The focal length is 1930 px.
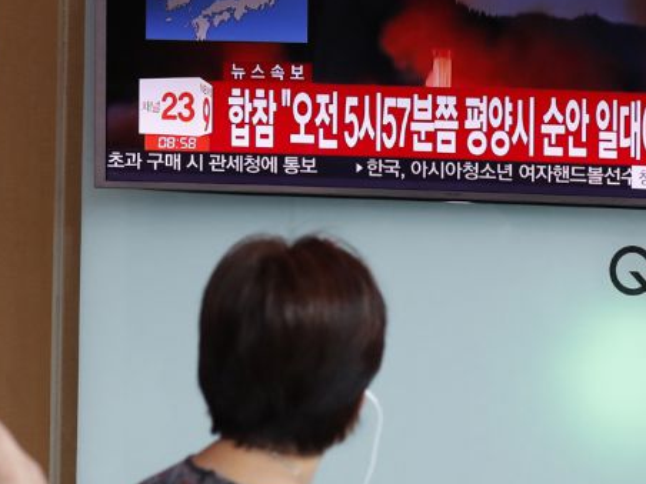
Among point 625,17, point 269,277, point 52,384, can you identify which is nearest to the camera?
point 269,277

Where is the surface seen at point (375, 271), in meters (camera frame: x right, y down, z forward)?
(0.10, 0.06, 3.83)

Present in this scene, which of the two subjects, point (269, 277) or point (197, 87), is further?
point (197, 87)

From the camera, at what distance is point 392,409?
3.82 meters

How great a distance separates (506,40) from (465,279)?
48 cm

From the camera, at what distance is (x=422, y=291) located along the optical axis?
3794 millimetres

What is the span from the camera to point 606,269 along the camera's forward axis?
12.2 feet

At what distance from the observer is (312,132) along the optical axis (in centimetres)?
376

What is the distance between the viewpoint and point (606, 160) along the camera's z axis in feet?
11.8

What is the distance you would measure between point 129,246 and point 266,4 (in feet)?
1.90

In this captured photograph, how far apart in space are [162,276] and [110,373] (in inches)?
8.9

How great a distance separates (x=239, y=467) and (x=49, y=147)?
7.42 ft

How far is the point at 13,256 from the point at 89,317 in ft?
1.27

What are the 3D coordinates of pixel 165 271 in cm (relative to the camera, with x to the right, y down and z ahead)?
(-32, 6, 394)

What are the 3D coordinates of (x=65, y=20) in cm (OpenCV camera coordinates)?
(-54, -46, 409)

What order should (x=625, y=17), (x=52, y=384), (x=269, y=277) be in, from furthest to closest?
(x=52, y=384), (x=625, y=17), (x=269, y=277)

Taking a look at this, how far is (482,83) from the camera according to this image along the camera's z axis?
3.64m

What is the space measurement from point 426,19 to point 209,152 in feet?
1.68

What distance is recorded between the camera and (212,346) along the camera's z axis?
207 cm

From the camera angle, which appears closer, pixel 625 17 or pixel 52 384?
pixel 625 17

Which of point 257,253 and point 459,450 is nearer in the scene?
point 257,253

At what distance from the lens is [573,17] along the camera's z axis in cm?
359

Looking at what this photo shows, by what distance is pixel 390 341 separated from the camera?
3.82 m
